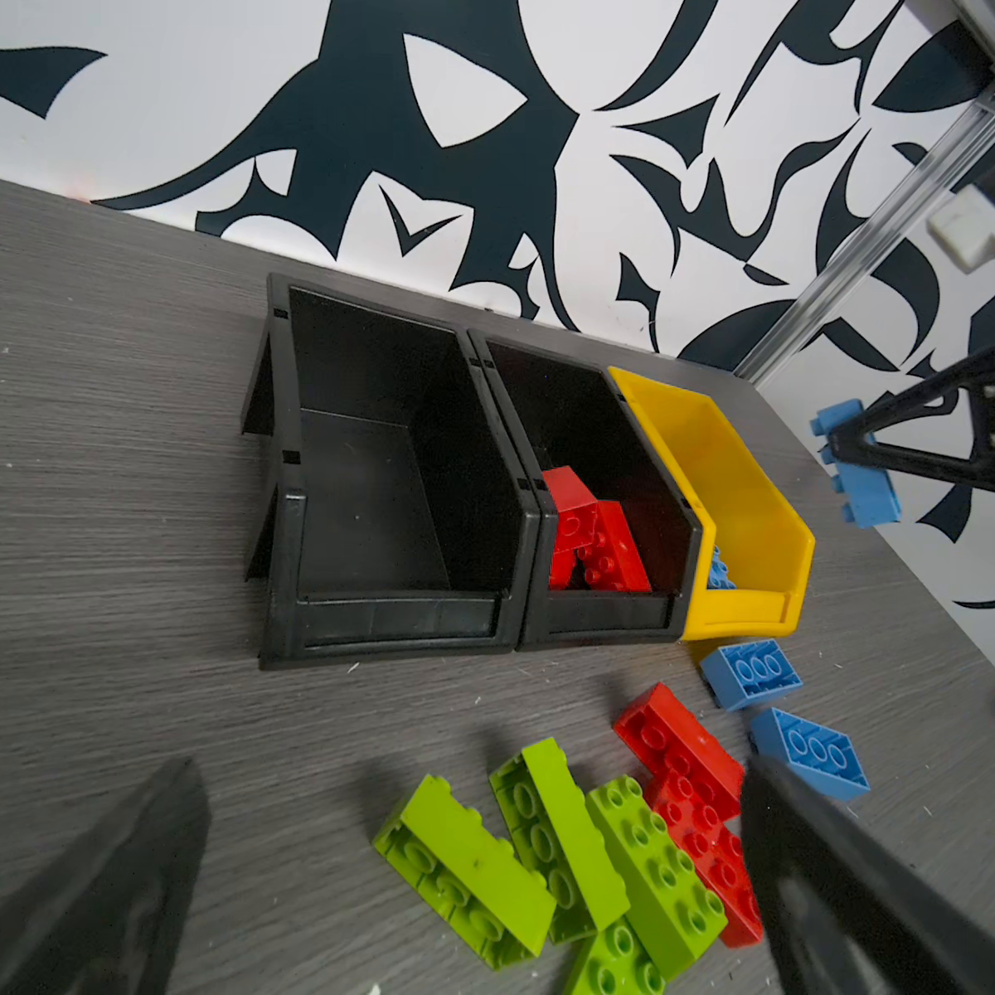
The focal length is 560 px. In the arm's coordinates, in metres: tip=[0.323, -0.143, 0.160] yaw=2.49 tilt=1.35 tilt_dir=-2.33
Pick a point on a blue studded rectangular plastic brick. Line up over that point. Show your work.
Blue studded rectangular plastic brick: pixel (819, 754)
Going straight down, the gripper lands at: (263, 982)
Offset right in the picture ≈ 0.292 m
Offset up in the picture ≈ 0.111 m
Picture right, in the arm's axes = (cos(yaw), sin(yaw)) = (cos(2.49), sin(2.49)) = (-0.795, 0.606)
Picture up, in the arm's axes = (-sin(yaw), cos(yaw)) = (-0.606, -0.795)
Move = offset right × picture right + offset up × picture up = 0.292 × (-0.795, 0.606) + 0.111 × (-0.606, -0.795) = (-0.299, 0.089) m
Goal = tip + move = (0.323, -0.143) + (-0.299, 0.089) = (0.024, -0.054) m
Length of the move = √((-0.299)² + 0.089²) = 0.312 m
Lined up before the move (within 0.02 m)? 0.312 ≥ 0.02, so no
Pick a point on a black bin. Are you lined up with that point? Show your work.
Black bin: pixel (393, 544)
Going straight down, the gripper lands at: (263, 982)
Offset right in the picture ≈ 0.024 m
Offset up in the picture ≈ 0.183 m
Picture right, in the arm's axes = (cos(yaw), sin(yaw)) = (cos(2.49), sin(2.49)) = (-0.795, 0.606)
Picture up, in the arm's axes = (-sin(yaw), cos(yaw)) = (-0.606, -0.795)
Move = offset right × picture right + offset up × picture up = 0.024 × (-0.795, 0.606) + 0.183 × (-0.606, -0.795) = (-0.130, -0.131) m
Goal = tip + move = (0.323, -0.143) + (-0.130, -0.131) = (0.193, -0.274) m
Length of the move = √((-0.130)² + (-0.131)²) = 0.185 m
Lined up (within 0.02 m)? 0.185 ≥ 0.02, so no
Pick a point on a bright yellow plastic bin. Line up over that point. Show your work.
Bright yellow plastic bin: pixel (753, 526)
Going straight down, the gripper lands at: (263, 982)
Offset right in the picture ≈ 0.283 m
Offset up in the picture ≈ 0.255 m
Picture right, in the arm's axes = (cos(yaw), sin(yaw)) = (cos(2.49), sin(2.49)) = (-0.795, 0.606)
Picture up, in the arm's axes = (-sin(yaw), cos(yaw)) = (-0.606, -0.795)
Move = offset right × picture right + offset up × picture up = 0.283 × (-0.795, 0.606) + 0.255 × (-0.606, -0.795) = (-0.380, -0.031) m
Goal = tip + move = (0.323, -0.143) + (-0.380, -0.031) = (-0.057, -0.174) m
Length of the move = √((-0.380)² + (-0.031)²) = 0.381 m
Lined up before the move (within 0.02 m)? 0.381 ≥ 0.02, so no
